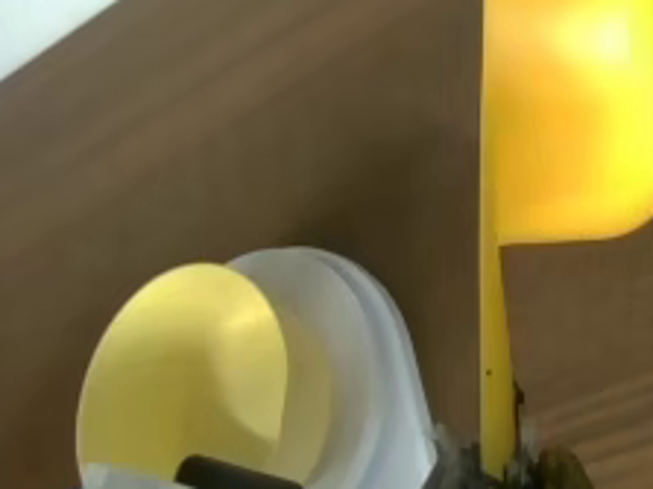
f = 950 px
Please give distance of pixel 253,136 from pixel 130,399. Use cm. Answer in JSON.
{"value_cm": 17.4}

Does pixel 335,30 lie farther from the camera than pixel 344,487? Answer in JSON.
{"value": true}

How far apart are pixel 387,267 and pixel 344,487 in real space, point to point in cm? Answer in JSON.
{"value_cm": 11.2}

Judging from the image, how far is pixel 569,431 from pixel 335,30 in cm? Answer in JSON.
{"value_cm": 27.5}

